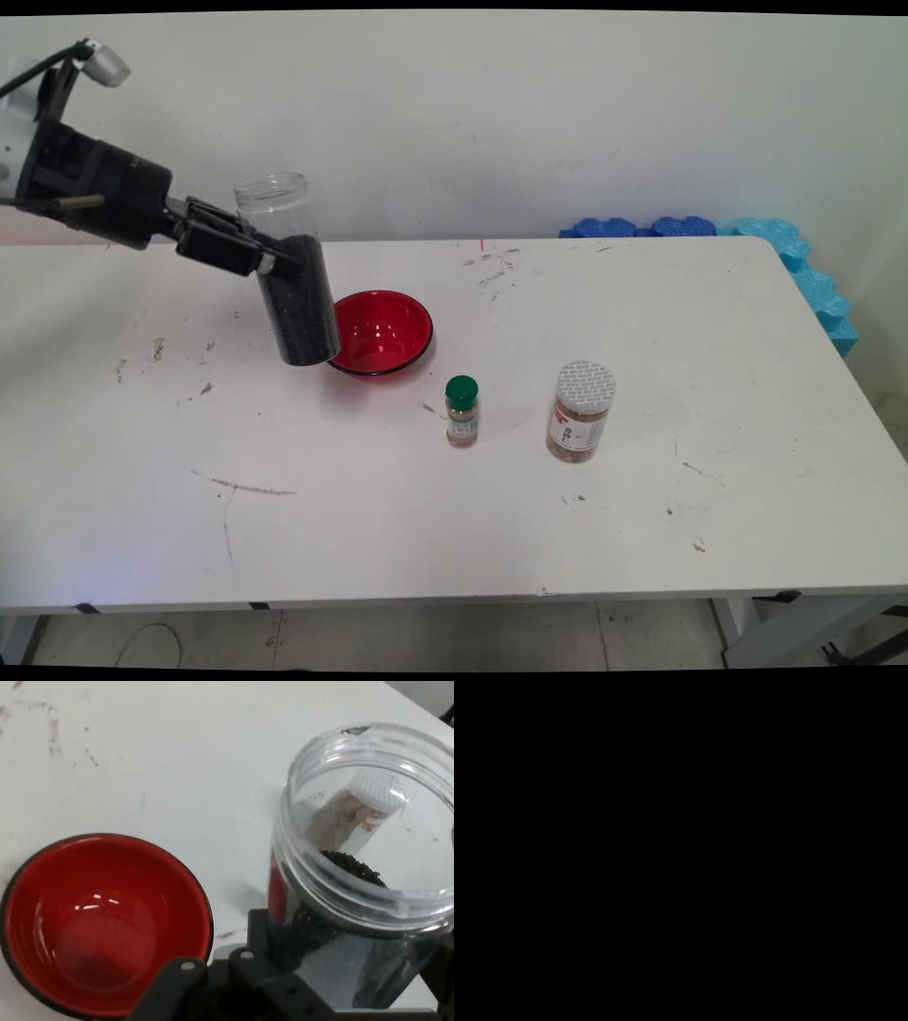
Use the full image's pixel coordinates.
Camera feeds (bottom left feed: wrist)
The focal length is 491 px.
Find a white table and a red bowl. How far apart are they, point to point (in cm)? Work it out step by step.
White table: pixel (180, 764), depth ≈ 56.4 cm
Red bowl: pixel (90, 925), depth ≈ 42.3 cm
Offset across the image ≈ 17.9 cm
Depth offset = 56.4 − 42.3 = 14.1 cm
Straight-line distance = √(offset across the image² + depth offset²) = √(17.9² + 14.1²) = 22.8 cm
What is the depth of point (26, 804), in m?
0.464
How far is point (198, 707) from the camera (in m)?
0.625
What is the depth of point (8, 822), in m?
0.448
